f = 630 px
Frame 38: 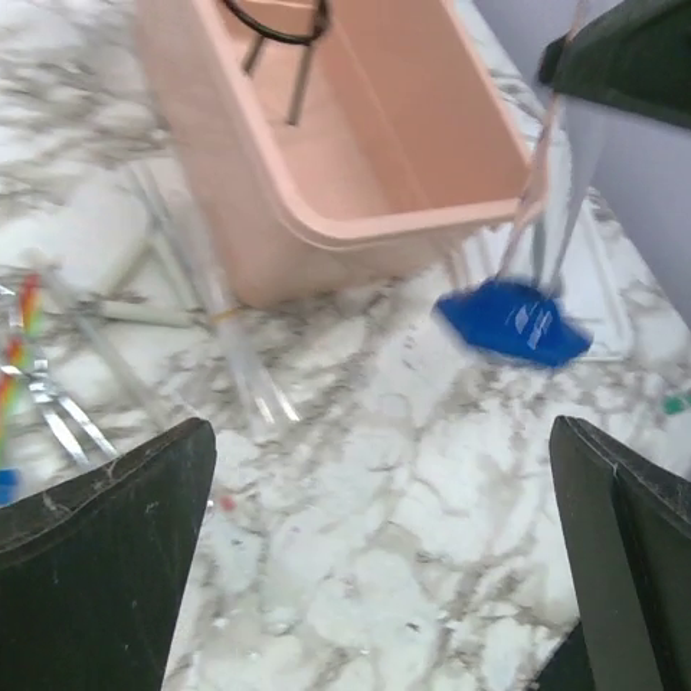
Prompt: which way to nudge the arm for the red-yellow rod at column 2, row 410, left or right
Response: Left.

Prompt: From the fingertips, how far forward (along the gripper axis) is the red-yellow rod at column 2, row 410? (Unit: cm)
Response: 11.5 centimeters.

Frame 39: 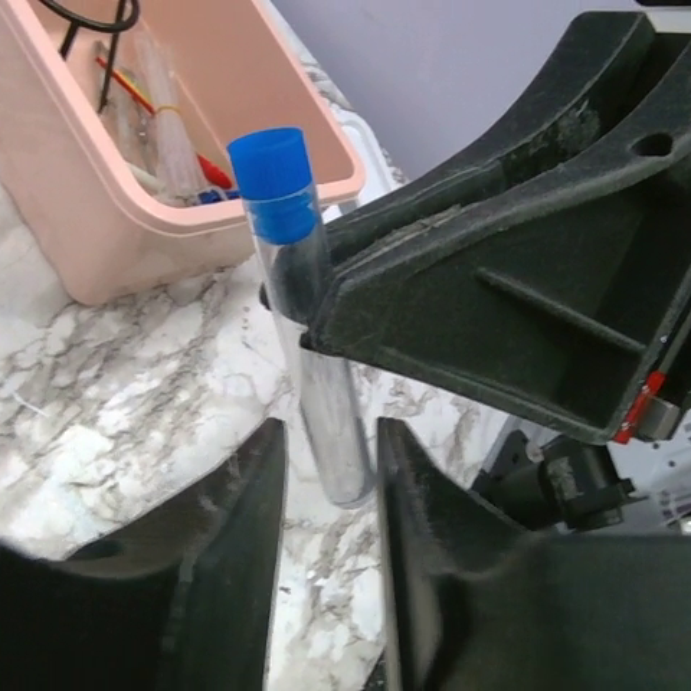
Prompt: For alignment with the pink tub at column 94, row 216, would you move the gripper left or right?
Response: Left.

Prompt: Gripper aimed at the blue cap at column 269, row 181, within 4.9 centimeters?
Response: No.

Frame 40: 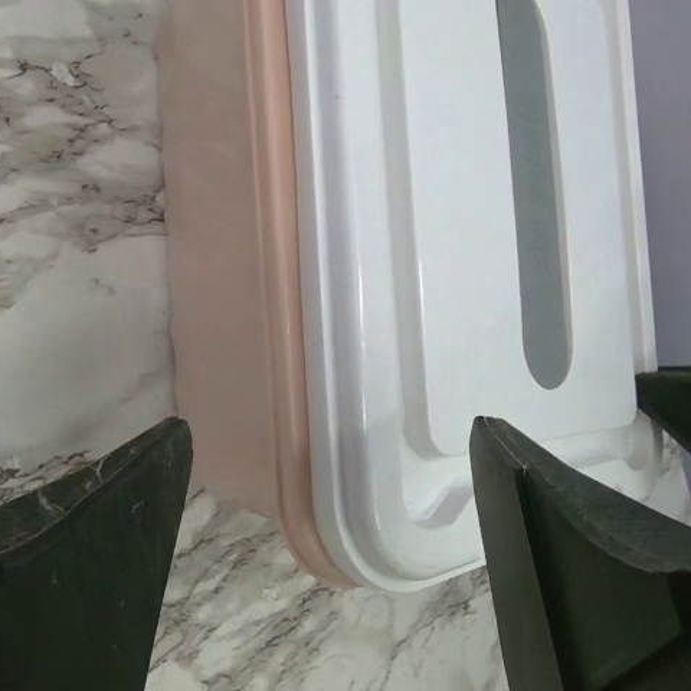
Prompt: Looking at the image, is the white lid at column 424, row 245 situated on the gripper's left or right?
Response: Right.

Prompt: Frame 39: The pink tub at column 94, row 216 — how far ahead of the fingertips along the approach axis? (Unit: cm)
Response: 20.9 centimeters.

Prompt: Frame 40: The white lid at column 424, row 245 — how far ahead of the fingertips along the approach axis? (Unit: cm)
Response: 8.3 centimeters.

